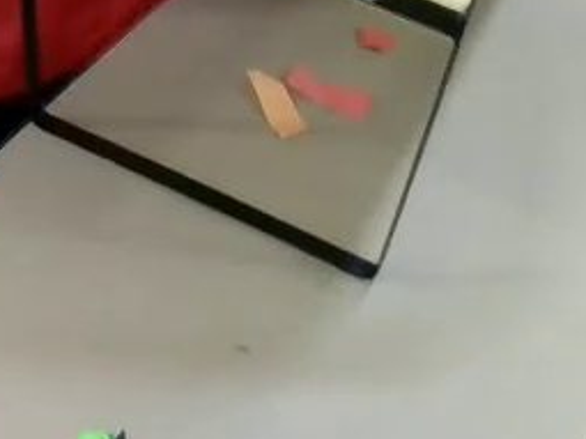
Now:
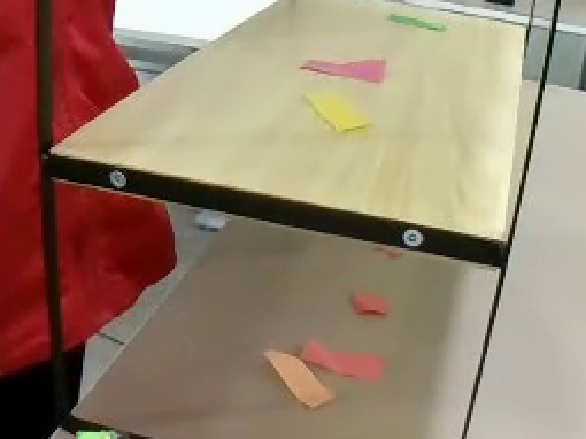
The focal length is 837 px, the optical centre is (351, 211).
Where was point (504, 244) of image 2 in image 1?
[461, 15]
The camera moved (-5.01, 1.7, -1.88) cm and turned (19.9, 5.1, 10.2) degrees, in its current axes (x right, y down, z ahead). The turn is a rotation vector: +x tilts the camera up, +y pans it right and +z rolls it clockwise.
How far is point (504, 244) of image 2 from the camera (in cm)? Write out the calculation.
Same point in image 1: (461, 15)
Lens distortion: small
Corrected for the turn = (461, 15) rotated by (-19.9, -5.1, -10.2) degrees = (374, 299)
Shift in x = 374 - 504 = -130 px
Pixels from centre = 374 - 351 = 23 px
Depth = (focal length · move right - pixels from centre · move ahead) / shift = (837 · (-5.01) - 23 · (-1.88)) / (-130) = (-4193.37 - (-43.24)) / (-130) = -4150.13 / (-130) = 31.9 cm
